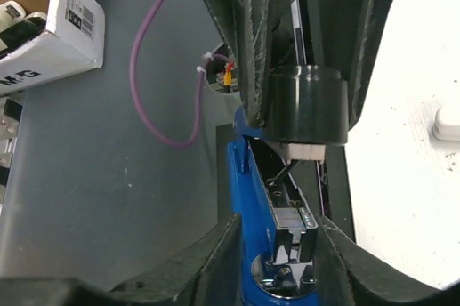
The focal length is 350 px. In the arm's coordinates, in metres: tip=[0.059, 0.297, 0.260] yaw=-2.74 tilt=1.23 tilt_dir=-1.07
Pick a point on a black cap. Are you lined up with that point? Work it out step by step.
Black cap: at (308, 104)
Going straight down, the gripper lands at: (276, 222)
Error right in the image ≈ 0.024 m
Error up in the image ≈ 0.024 m
Image right, in the arm's axes = (cos(yaw), sin(yaw)) = (cos(-2.74), sin(-2.74)) = (-0.920, -0.391)
Image up, in the arm's axes = (-sin(yaw), cos(yaw)) = (0.391, -0.920)
Move = error right × image right + error up × image up = 0.024 × (-0.920, -0.391) + 0.024 × (0.391, -0.920) = (-0.013, -0.031) m
New position = tip + move = (0.059, 0.297) + (-0.013, -0.031) = (0.046, 0.266) m
Length of the move = √((-0.013)² + (-0.031)²) = 0.034 m
Lined up (within 0.02 m)? 0.034 ≥ 0.02, so no
